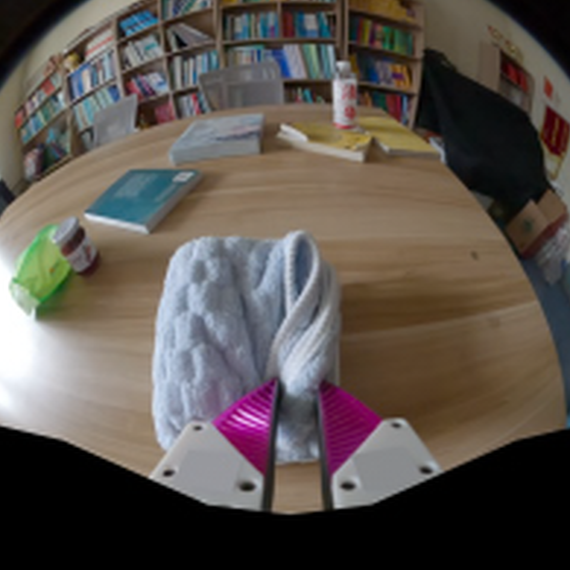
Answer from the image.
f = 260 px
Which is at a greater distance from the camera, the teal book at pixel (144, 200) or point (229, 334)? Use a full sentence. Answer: Comparing the teal book at pixel (144, 200) with point (229, 334), the object at greater depth is the teal book at pixel (144, 200).
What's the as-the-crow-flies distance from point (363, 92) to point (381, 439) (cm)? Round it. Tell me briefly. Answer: The estimated distance from point (381, 439) to point (363, 92) is 206 cm.
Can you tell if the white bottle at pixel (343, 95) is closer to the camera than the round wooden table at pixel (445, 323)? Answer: No
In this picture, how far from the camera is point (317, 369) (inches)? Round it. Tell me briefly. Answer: Point (317, 369) appears at a camera distance of 6 in.
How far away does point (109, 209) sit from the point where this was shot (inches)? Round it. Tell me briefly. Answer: From the lens, point (109, 209) is about 16 in away.
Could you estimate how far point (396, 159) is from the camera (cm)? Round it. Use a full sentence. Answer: In this image, the depth of point (396, 159) is roughly 50 cm.
